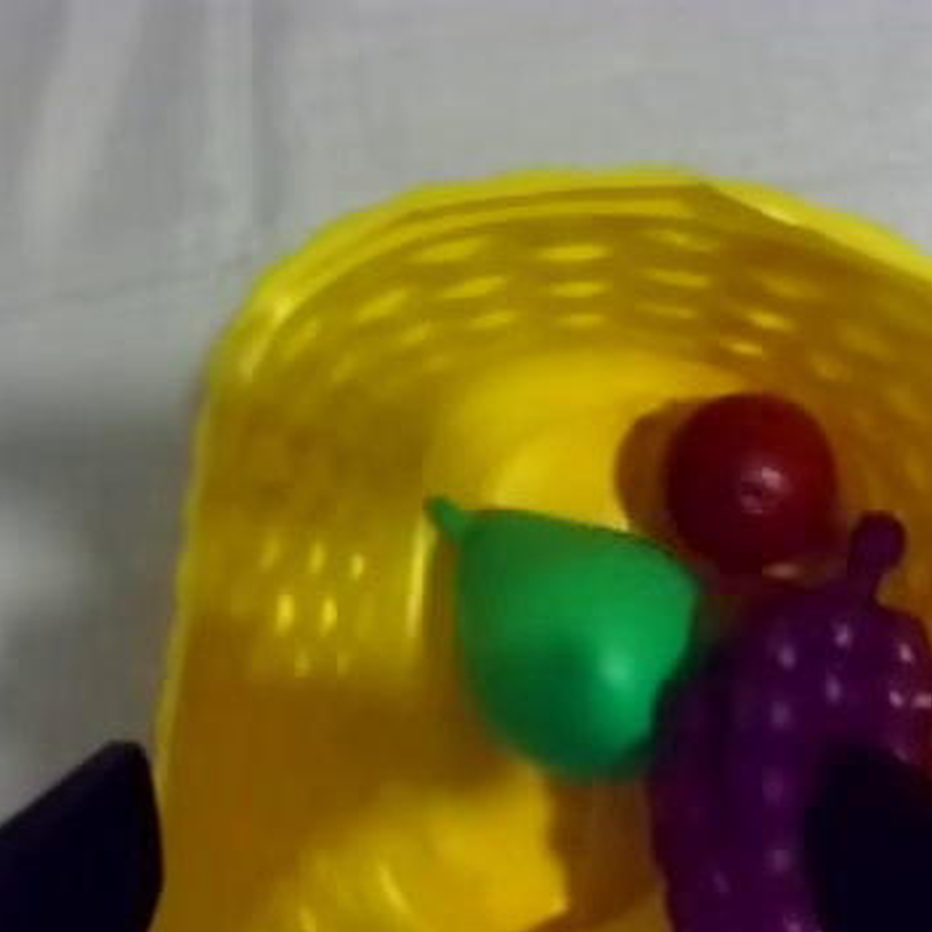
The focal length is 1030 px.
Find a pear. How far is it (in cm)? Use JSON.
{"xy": [580, 598], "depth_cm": 26.8}
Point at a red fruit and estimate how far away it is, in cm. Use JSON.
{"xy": [747, 466], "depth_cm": 27.0}
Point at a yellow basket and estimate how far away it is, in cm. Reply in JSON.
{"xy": [511, 309], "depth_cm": 26.8}
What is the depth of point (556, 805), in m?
0.307
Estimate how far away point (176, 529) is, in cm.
33.5
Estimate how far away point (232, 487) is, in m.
0.230
